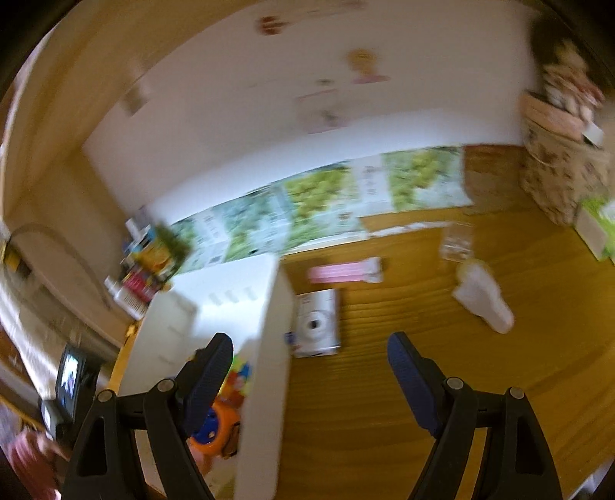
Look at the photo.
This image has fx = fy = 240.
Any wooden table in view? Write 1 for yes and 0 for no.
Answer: 1
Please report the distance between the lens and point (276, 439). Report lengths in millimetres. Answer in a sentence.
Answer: Measured from the camera, point (276, 439) is 209 mm away.
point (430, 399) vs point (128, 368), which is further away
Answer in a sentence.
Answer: As for point (430, 399) and point (128, 368), the farther away is point (128, 368).
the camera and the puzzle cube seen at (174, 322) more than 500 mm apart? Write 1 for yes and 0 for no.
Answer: I don't see a puzzle cube.
